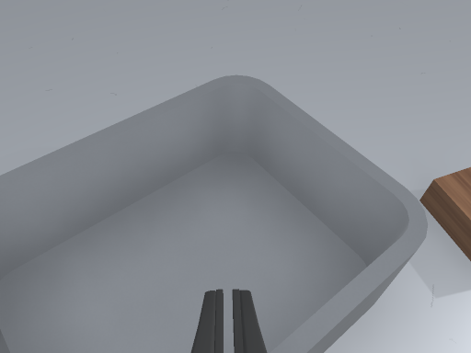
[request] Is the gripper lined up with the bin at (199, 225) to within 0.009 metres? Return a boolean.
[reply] false
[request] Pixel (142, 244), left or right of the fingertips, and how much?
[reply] To be in line with pixel (142, 244), the fingertips should slide 0.043 metres left.
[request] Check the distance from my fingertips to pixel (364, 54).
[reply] The distance from the fingertips to pixel (364, 54) is 0.264 metres.
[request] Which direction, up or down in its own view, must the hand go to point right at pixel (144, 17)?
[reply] In the gripper's camera frame, the direction toward pixel (144, 17) is up.
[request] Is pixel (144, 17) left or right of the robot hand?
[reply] Pixel (144, 17) is positioned to the gripper's left.
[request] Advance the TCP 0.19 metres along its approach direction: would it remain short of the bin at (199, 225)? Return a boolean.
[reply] false
